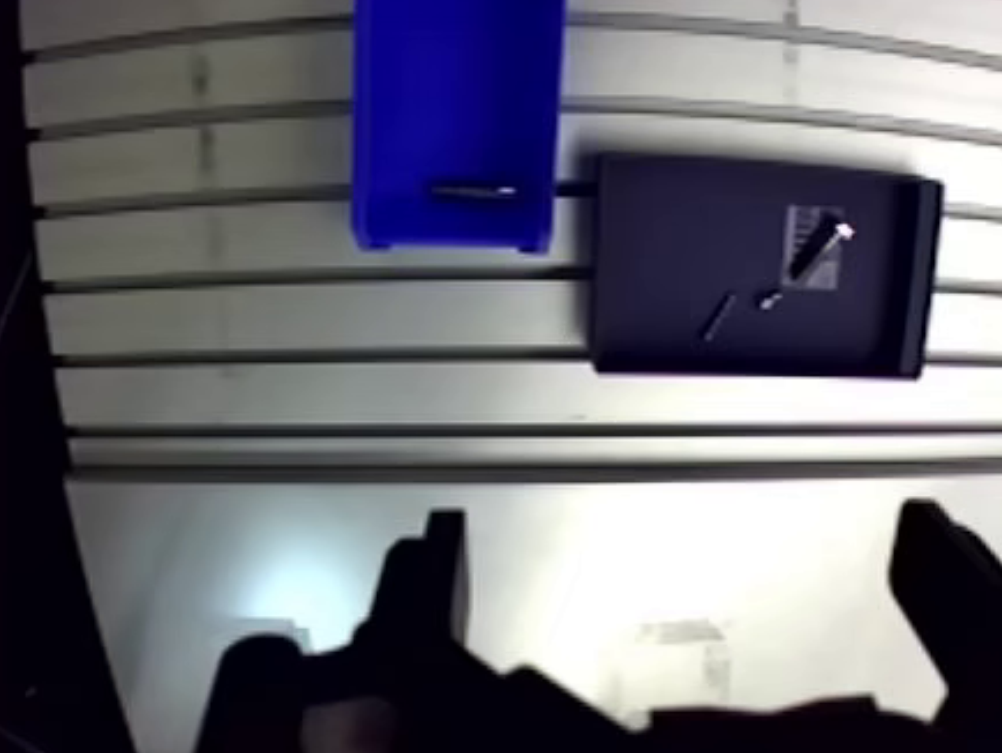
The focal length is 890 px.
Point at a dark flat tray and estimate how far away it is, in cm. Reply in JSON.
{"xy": [663, 234], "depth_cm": 50.7}
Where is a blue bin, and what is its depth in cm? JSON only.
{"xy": [391, 123], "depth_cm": 47.6}
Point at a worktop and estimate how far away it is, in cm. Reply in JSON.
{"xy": [248, 352], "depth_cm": 53.4}
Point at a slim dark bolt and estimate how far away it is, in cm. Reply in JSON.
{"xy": [474, 192], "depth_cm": 49.0}
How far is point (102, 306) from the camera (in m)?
0.513
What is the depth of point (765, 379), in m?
0.546
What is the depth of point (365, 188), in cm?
42.5
